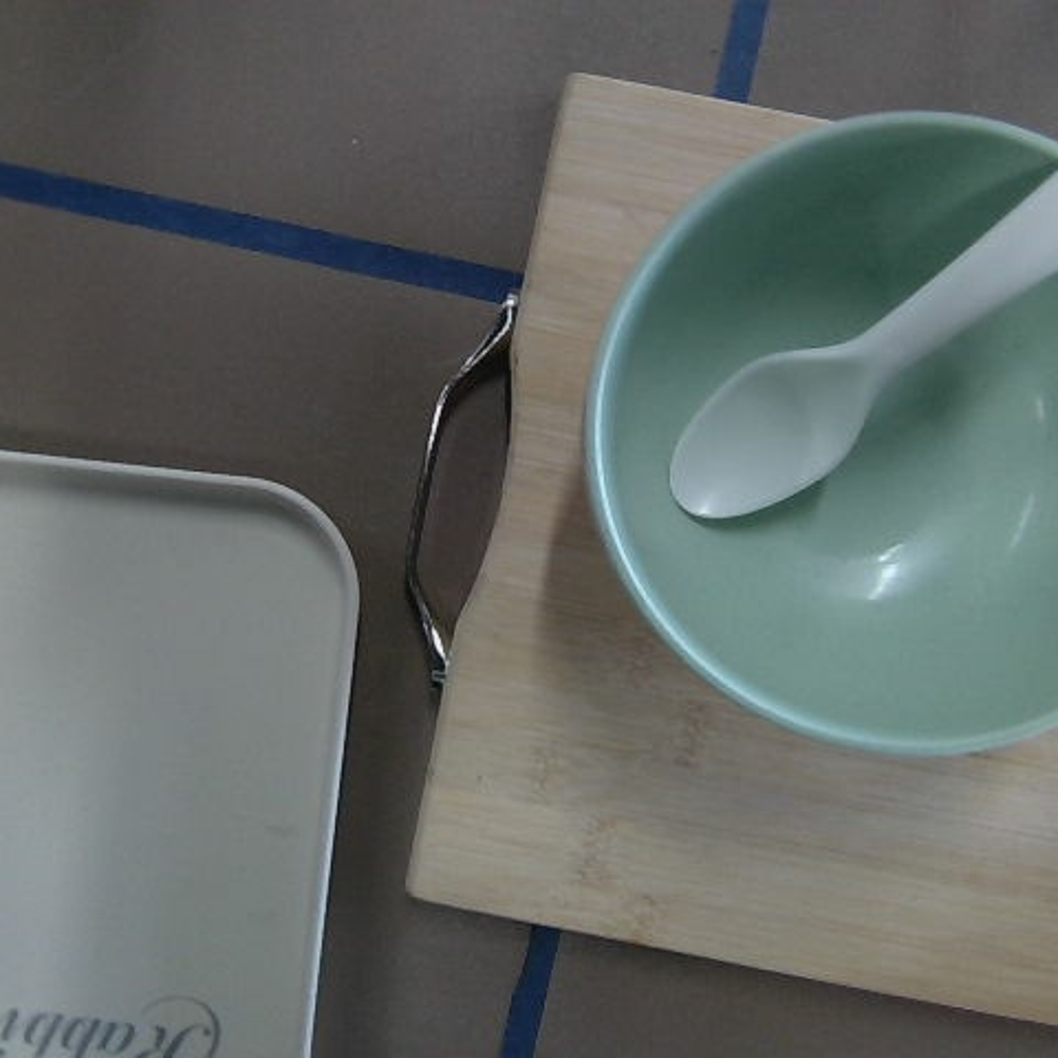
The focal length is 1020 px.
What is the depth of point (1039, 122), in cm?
29.6
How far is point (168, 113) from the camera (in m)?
0.300
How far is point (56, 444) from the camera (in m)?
0.303
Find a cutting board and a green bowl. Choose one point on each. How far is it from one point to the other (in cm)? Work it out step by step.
Cutting board: at (607, 799), depth ≈ 28.9 cm
Green bowl: at (1003, 552), depth ≈ 25.1 cm
Offset across the image ≈ 11.8 cm
Depth offset = 28.9 - 25.1 = 3.8 cm
Distance = √(offset across the image² + depth offset²) = √(11.8² + 3.8²) = 12.4 cm
